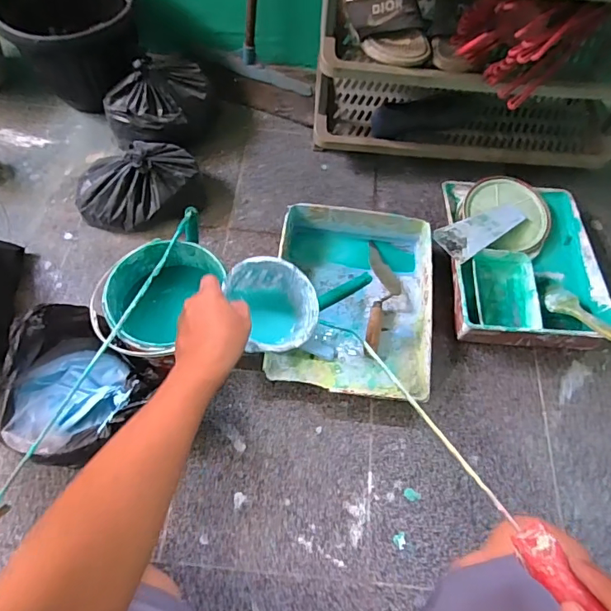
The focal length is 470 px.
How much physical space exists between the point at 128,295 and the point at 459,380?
22.85 inches

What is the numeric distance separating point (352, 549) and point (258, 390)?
0.942 feet

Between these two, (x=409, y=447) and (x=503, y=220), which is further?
(x=503, y=220)

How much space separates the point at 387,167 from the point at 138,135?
54.2cm

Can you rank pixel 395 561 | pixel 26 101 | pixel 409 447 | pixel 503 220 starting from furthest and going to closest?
pixel 26 101, pixel 503 220, pixel 409 447, pixel 395 561

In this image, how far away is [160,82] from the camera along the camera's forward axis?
94.9cm

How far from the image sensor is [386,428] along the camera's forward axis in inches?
30.96

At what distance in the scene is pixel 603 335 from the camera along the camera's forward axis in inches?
30.78

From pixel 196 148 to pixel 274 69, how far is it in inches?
11.72

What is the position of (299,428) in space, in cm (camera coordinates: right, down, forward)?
(-1.0, 20.4, 77.8)

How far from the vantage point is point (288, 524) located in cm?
70.7

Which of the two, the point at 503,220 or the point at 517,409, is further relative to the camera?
the point at 503,220

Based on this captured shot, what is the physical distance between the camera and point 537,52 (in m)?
0.73

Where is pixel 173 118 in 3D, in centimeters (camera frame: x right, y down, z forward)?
(-27.0, -38.4, 96.2)

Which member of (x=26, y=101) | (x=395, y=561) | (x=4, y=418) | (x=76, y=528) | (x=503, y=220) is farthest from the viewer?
(x=26, y=101)

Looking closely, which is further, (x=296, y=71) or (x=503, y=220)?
(x=296, y=71)

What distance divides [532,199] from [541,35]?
0.31 metres

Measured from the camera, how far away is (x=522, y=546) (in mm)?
388

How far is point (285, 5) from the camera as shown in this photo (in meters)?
1.08

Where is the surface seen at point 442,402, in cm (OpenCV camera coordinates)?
(23.7, 16.8, 81.3)

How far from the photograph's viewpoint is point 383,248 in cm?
95.4

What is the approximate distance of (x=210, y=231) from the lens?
3.139 feet

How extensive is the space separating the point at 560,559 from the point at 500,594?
0.282ft
